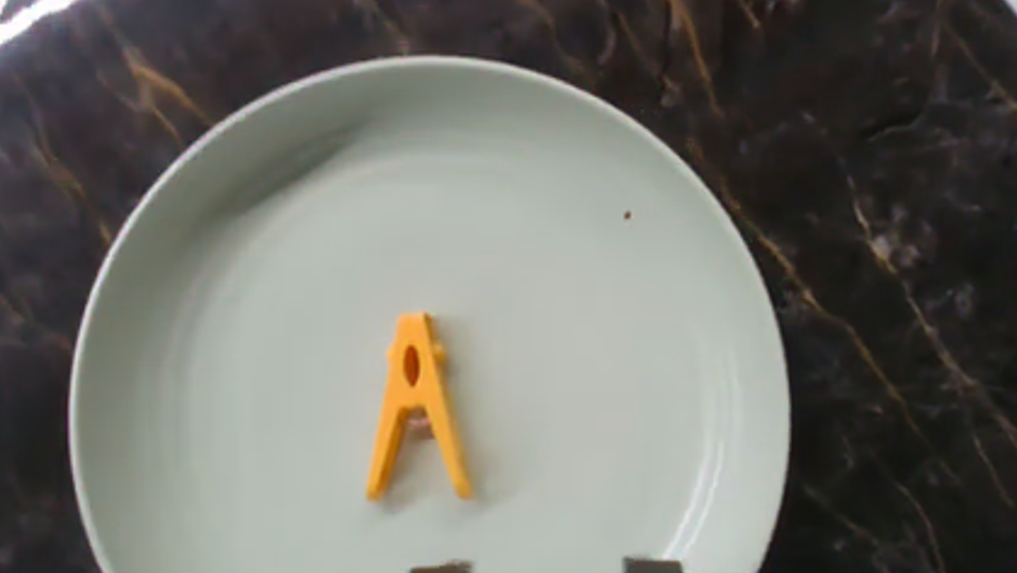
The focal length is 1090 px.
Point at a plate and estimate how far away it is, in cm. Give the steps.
Location: (440, 188)
Edges: (73, 388), (767, 304)
Size in the image = √((767 − 73)² + (388 − 304)²) = 699 px
Physical size ≈ 19.4 cm
Depth = focal length × physical size ÷ size in the image = 1090 × 19.4 ÷ 699 = 30.3 cm
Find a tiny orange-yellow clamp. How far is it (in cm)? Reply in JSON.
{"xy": [413, 394], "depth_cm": 31.5}
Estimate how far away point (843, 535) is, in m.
0.317
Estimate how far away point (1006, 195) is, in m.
0.317
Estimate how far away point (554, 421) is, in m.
0.323
